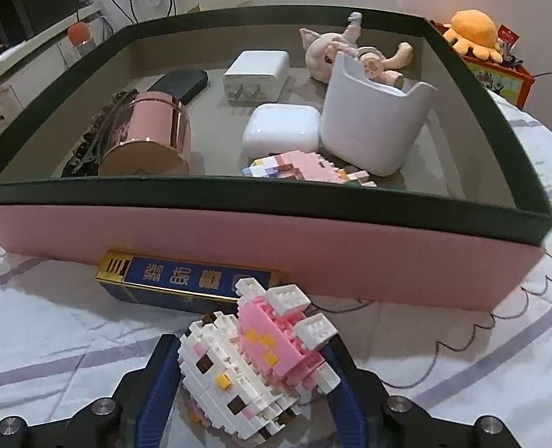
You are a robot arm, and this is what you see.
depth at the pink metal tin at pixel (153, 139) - 5.5 inches
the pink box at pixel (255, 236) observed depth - 4.4 inches
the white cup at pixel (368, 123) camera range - 5.9 inches
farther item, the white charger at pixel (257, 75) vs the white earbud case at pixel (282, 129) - the white charger
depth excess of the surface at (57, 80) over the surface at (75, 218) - 2.9 inches
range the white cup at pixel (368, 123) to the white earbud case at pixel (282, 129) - 1.9 inches
